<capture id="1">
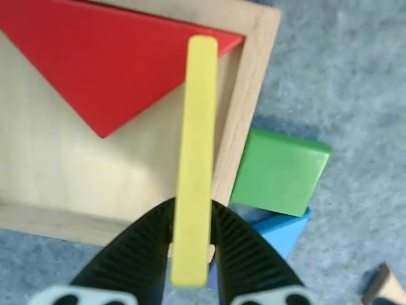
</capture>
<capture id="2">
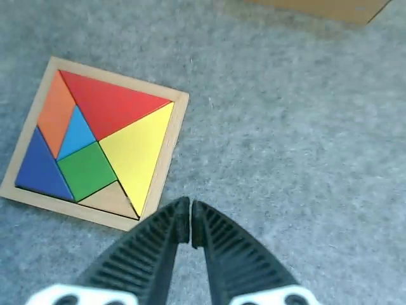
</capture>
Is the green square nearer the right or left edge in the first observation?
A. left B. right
B. right
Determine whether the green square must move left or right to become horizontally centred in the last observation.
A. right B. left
A. right
